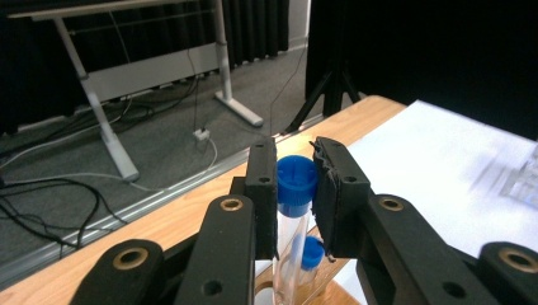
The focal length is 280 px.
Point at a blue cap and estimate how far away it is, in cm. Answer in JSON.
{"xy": [296, 167], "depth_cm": 9.9}
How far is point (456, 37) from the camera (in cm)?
90.1
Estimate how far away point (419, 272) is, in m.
0.050
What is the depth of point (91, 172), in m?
1.350
